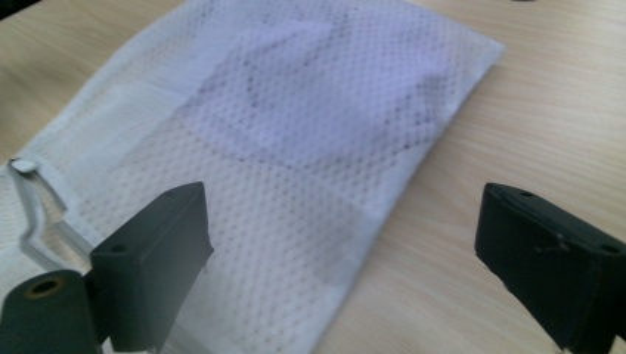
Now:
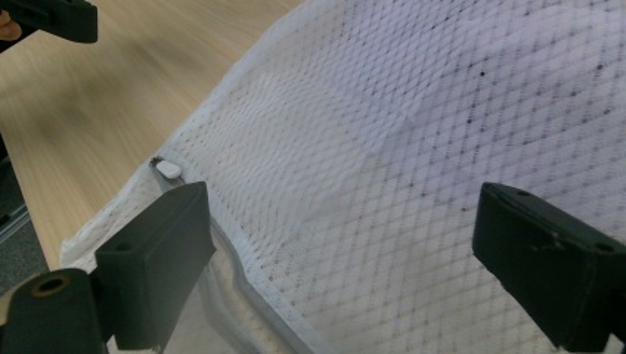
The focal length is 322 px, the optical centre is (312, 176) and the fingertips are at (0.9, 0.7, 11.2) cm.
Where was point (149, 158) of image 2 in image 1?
[7, 160]
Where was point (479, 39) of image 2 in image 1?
[243, 42]
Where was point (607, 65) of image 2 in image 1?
[312, 53]
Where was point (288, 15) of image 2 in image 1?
[134, 40]
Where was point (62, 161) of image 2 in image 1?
out of view
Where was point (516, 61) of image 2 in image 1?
[264, 55]
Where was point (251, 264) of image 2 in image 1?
[73, 211]
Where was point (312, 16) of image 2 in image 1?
[155, 42]
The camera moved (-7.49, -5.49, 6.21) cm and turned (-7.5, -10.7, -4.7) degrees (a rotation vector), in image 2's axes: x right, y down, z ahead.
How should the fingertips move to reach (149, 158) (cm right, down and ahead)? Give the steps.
Match in image 1: (7, 160)
Lens distortion: small
With the camera's turn undone = (7, 160) rotated by (7.5, 10.7, 4.7) degrees = (104, 103)
Shift in y = 103 - 158 = -55 px
Pixels from centre = 103 - 176 = -73 px
Depth = (focal length * move down - pixels from centre * move ahead) / shift = (322 * (-5.49) - (-73) * 6.21) / (-55) = (-1767.78 - (-453.33)) / (-55) = -1314.45 / (-55) = 23.9 cm
Right of the camera = (x - centre x) * depth / focal length = (149 - 312) * 23.9 / 322 = -12.1 cm
Down from the camera = (y - centre y) * depth / focal length = (158 - 176) * 23.9 / 322 = -1.3 cm
Offset = (right, down, depth) - fingertips = (-12.1, -1.3, 23.9) - (0.9, 0.7, 11.2) = (-13.0, -2.0, 12.7) cm
If I closed now, would that point be between the fingertips? no
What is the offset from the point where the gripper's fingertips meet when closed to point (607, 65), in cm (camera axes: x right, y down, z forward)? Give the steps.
Match in image 1: (312, 53)
Lens distortion: small
With the camera's turn undone = (312, 53) rotated by (7.5, 10.7, 4.7) degrees = (388, 2)
Shift in x = 388 - 607 = -219 px
Pixels from centre = 388 - 312 = 76 px
Depth = (focal length * move right - pixels from centre * move ahead) / shift = (322 * (-7.49) - 76 * 6.21) / (-219) = (-2411.78 - 471.96) / (-219) = -2883.74 / (-219) = 13.2 cm
Right of the camera = (x - centre x) * depth / focal length = (607 - 312) * 13.2 / 322 = 12.1 cm
Down from the camera = (y - centre y) * depth / focal length = (65 - 176) * 13.2 / 322 = -4.6 cm
Offset = (right, down, depth) - fingertips = (12.1, -4.6, 13.2) - (0.9, 0.7, 11.2) = (11.2, -5.3, 2.0) cm
If I closed now, would that point be between the fingertips? no
